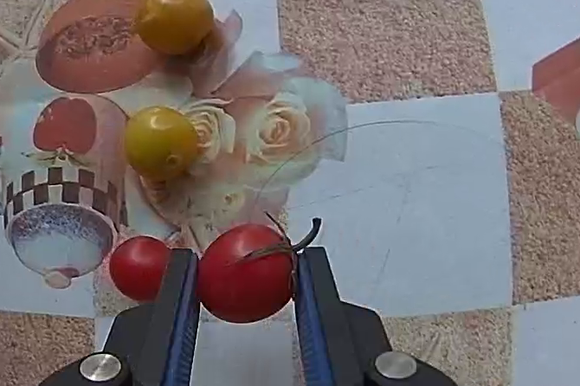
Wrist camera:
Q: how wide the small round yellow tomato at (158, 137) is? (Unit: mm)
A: 22
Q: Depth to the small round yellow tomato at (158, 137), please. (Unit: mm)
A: 150
